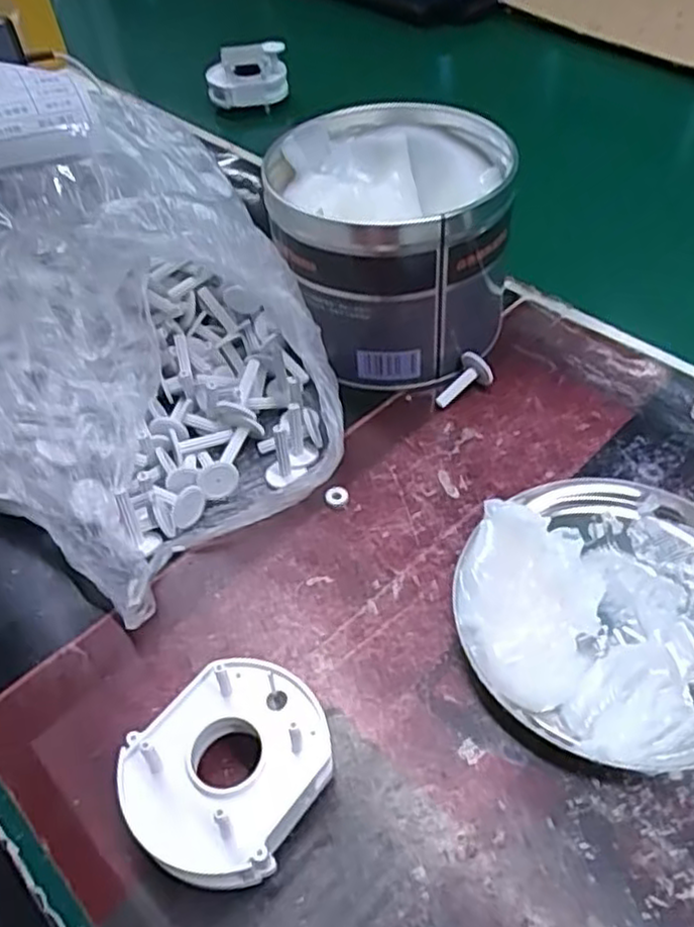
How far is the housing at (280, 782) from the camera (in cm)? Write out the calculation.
Endpoints: (228, 658), (226, 891)
True size ~ 8.2 cm
Size in the image = sqrt((228 - 226)**2 + (891 - 658)**2) = 233 px
Focal length ~ 730 px
Depth = focal length * true size / size in the image = 730 * 8.2 / 233 = 25.7 cm
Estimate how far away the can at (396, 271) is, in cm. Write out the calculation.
Endpoints: (388, 101), (388, 390)
True size ~ 16.0 cm
Size in the image = 390 - 101 = 289 px
Depth = focal length * true size / size in the image = 730 * 16.0 / 289 = 40.4 cm
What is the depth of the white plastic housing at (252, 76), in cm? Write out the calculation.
Endpoints: (205, 76), (287, 76)
True size ~ 7.4 cm
Size in the image = 287 - 205 = 82 px
Depth = focal length * true size / size in the image = 730 * 7.4 / 82 = 65.9 cm
